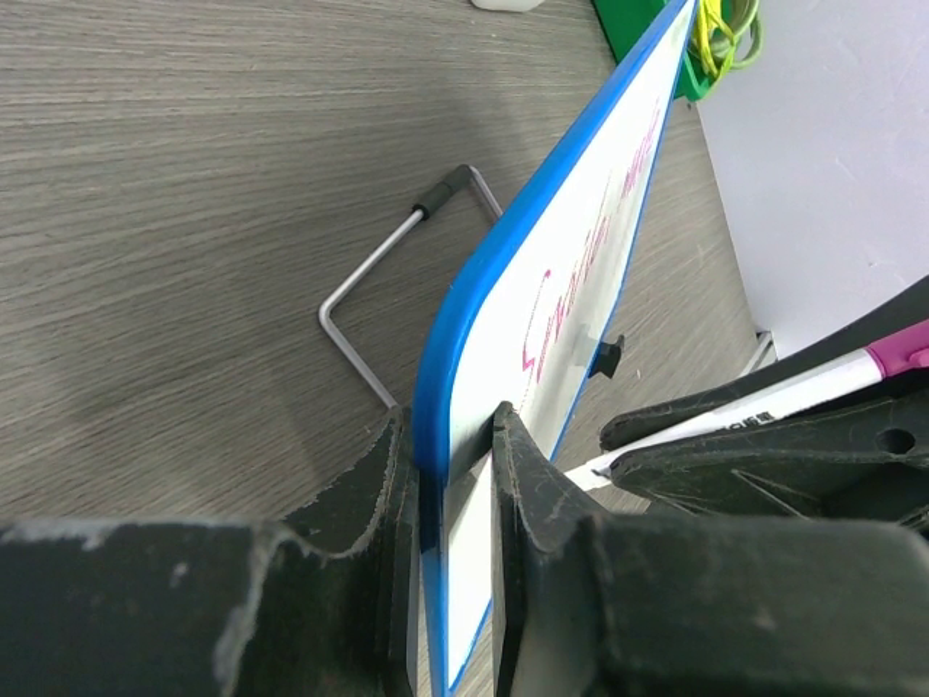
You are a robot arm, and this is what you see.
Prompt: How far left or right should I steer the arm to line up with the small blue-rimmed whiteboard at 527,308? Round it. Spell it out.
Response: two centimetres right

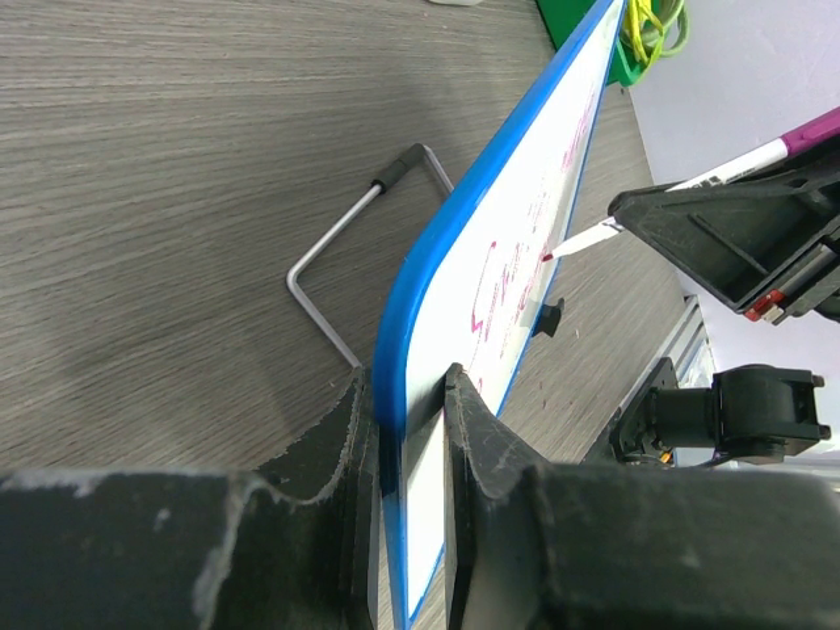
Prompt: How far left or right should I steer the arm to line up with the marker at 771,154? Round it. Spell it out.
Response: eighteen centimetres right

